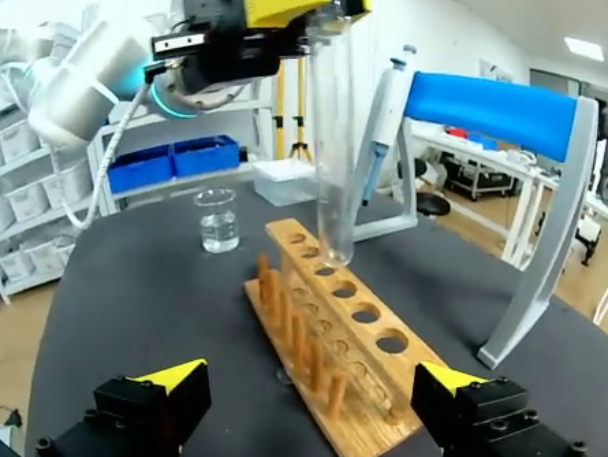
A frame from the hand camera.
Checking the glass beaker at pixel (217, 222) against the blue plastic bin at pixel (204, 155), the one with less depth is the glass beaker.
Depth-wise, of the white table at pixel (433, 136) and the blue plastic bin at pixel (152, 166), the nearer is the blue plastic bin.
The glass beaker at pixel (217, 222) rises 7.9cm from the work surface.
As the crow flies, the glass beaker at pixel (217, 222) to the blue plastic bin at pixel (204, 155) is 138.4cm.
